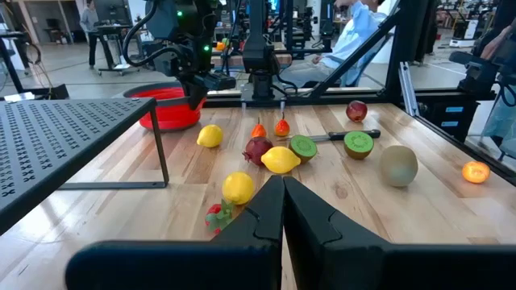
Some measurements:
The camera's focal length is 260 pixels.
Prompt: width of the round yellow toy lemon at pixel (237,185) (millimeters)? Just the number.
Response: 41

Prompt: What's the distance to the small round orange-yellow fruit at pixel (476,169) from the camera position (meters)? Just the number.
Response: 0.376

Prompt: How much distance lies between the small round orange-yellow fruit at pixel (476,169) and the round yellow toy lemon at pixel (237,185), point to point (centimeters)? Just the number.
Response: 34.7

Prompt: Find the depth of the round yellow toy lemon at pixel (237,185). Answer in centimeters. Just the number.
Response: 34.6

